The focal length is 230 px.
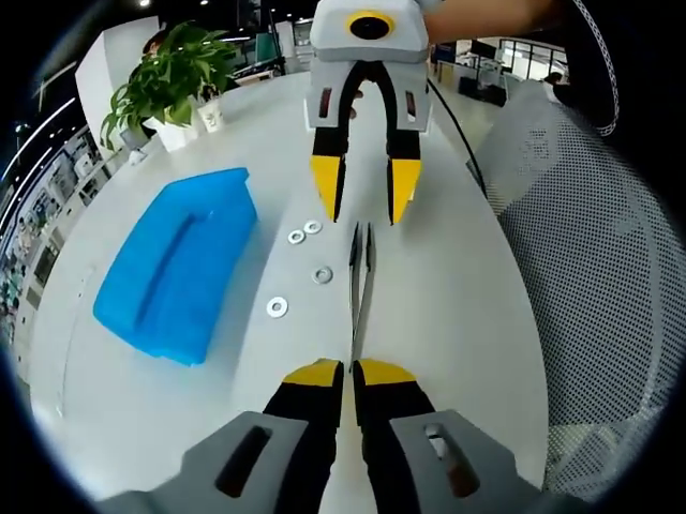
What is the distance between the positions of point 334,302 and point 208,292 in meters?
0.092

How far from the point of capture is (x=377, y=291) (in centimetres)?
15.5

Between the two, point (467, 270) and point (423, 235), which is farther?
point (423, 235)

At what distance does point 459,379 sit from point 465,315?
4.6cm

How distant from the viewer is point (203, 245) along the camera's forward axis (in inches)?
7.57

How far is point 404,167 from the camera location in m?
0.140

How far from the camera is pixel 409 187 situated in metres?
0.144

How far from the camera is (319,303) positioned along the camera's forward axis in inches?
6.01

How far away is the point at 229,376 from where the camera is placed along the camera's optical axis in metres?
0.121

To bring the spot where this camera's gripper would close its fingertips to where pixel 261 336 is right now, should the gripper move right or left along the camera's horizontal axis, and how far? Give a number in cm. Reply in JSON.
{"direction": "left", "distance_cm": 6.2}

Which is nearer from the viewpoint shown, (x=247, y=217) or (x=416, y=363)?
(x=416, y=363)

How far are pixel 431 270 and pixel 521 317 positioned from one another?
84 millimetres

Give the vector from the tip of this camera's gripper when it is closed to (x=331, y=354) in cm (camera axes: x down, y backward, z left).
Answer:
(0.2, -1.5, 1.3)

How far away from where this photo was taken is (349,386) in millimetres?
118

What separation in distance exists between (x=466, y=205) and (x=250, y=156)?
0.308 metres

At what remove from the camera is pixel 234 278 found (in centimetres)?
16.9

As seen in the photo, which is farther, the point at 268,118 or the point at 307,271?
the point at 268,118

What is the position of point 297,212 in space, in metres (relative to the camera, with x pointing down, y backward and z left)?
(-0.043, -0.211, 0.048)

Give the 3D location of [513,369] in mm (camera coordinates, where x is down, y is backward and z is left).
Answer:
(77, -108, -114)

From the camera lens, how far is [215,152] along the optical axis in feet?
1.119

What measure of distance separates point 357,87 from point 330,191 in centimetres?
8.5

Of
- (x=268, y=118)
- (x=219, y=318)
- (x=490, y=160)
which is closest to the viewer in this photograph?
(x=219, y=318)

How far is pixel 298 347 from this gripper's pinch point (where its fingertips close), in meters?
0.039

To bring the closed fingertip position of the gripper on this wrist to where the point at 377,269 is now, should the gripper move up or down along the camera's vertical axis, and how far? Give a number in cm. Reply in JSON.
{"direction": "up", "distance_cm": 5.0}

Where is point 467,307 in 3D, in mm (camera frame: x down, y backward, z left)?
(36, -141, -86)

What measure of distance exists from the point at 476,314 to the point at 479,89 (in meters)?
5.103

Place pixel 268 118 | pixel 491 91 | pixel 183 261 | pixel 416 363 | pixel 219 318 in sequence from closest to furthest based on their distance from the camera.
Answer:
pixel 416 363
pixel 219 318
pixel 183 261
pixel 268 118
pixel 491 91
